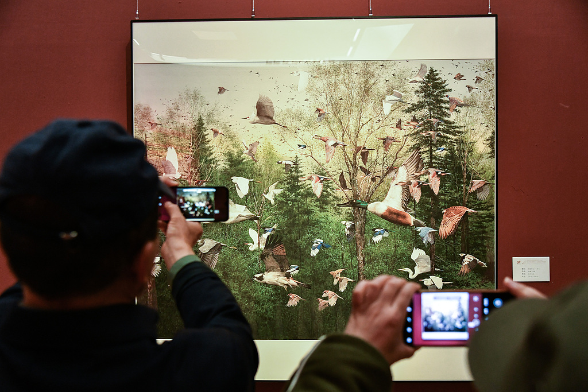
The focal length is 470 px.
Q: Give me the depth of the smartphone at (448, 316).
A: about 67.7 cm
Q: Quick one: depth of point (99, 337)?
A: about 53.6 cm
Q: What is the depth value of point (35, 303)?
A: about 54.4 cm
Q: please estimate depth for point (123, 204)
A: about 52.9 cm
